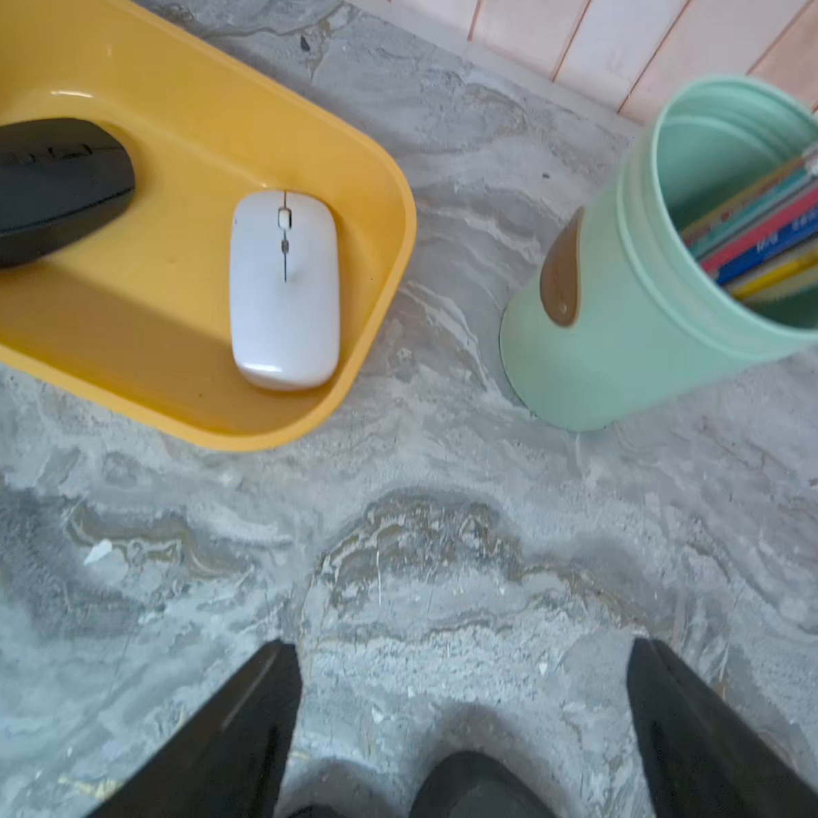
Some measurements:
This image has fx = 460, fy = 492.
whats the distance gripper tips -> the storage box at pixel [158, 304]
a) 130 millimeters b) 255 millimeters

b

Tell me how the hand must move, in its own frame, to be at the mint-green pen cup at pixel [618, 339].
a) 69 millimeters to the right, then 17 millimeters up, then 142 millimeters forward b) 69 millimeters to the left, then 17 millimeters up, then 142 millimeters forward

a

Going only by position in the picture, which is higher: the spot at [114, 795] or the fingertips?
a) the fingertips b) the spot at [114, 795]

a

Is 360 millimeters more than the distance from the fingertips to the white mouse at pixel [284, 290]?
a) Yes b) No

a

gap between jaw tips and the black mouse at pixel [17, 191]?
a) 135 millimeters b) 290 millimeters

b

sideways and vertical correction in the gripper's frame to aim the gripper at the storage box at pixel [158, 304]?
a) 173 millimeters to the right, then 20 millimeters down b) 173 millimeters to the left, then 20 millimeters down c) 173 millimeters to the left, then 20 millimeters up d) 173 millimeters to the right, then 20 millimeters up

c

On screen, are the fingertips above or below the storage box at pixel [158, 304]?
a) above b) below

b

